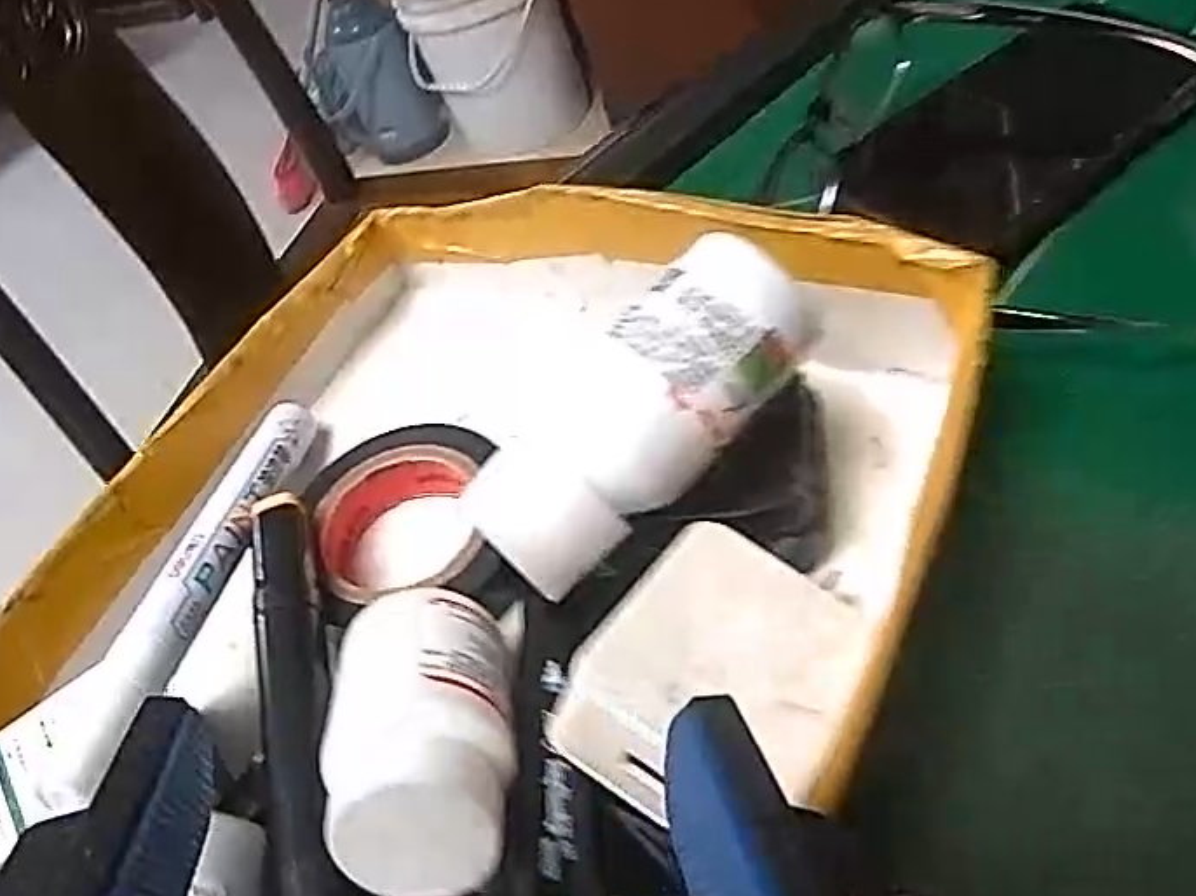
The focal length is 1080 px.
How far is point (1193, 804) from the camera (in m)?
0.156
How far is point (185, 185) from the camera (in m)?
0.818
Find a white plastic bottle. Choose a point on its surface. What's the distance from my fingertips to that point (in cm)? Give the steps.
Where the fingertips would meet: at (449, 735), depth ≈ 12.9 cm
White plastic bottle: at (421, 701), depth ≈ 18.8 cm
Ahead = object depth − fingertip depth = 18.8 − 12.9 = 5.9 cm
Right of the fingertips ≈ -0.5 cm
Down from the fingertips ≈ 1.0 cm
Straight-line distance = √(ahead² + right² + down²) = √(5.9² + (-0.5)² + 1.0²) = 6.0 cm
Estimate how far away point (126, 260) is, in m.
2.320
